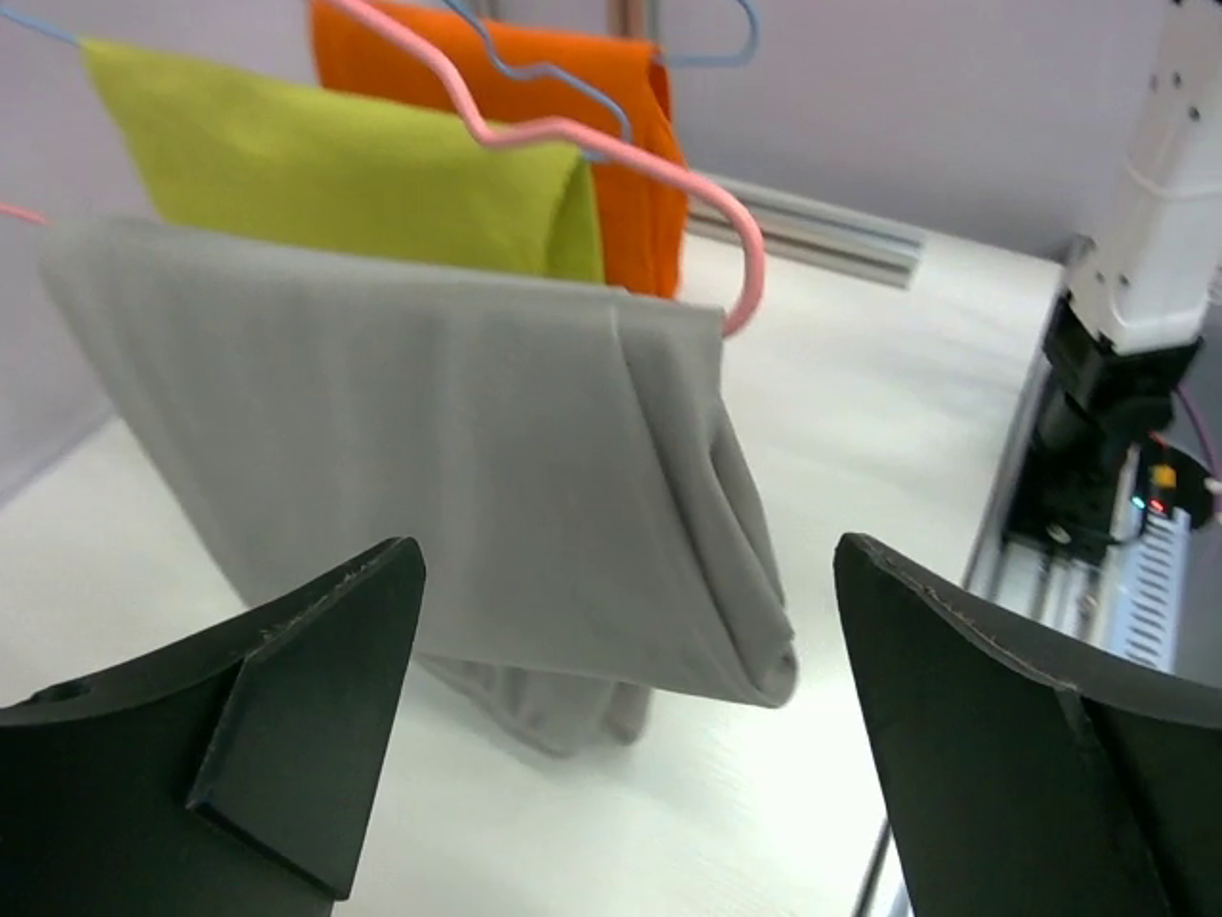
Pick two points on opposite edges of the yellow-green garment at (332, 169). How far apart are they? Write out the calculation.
Real size ≈ 29.0 cm
Edge pixels: (120, 127), (595, 222)
Apparent size = √((595 − 120)² + (222 − 127)²) = 484 px
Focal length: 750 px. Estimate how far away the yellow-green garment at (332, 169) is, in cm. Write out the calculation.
Depth = focal length × real size / apparent size = 750 × 29.0 / 484 = 44.9 cm
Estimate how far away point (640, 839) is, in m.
0.431
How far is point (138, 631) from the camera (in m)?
0.529
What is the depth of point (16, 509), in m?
0.605
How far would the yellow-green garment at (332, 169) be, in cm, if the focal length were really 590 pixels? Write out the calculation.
Depth = focal length × real size / apparent size = 590 × 29.0 / 484 = 35.4 cm
